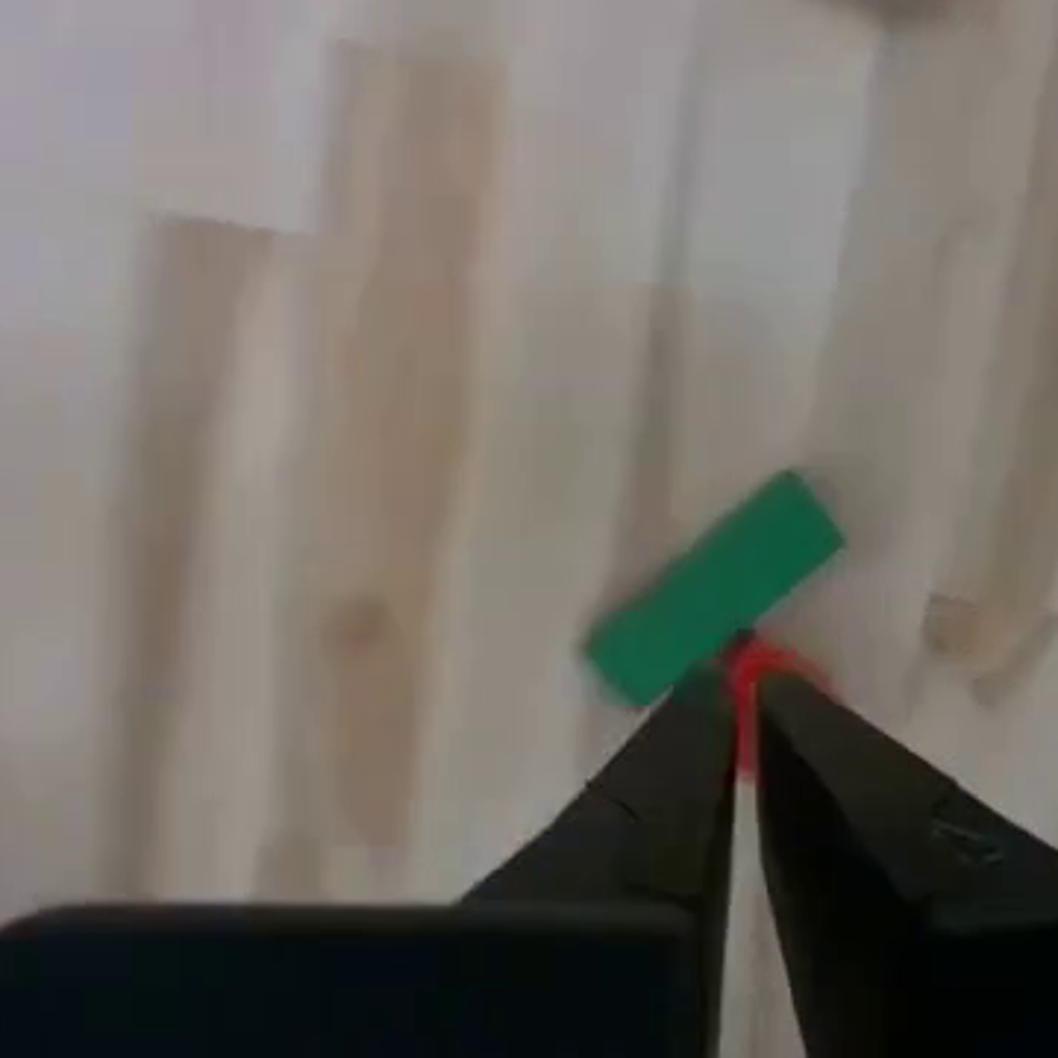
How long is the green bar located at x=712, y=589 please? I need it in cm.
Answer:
About 7.6 cm.
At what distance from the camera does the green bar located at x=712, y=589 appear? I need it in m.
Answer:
About 0.255 m.
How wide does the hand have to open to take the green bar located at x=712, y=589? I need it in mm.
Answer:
About 27 mm.
